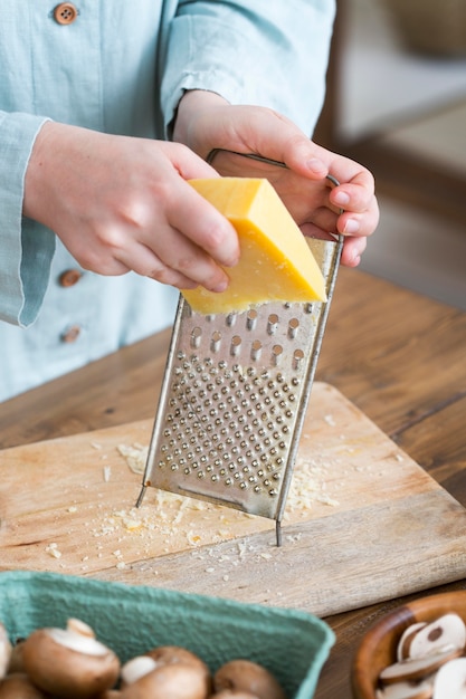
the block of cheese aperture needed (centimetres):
8
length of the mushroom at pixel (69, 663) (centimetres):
5
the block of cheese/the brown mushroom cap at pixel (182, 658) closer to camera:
brown mushroom cap
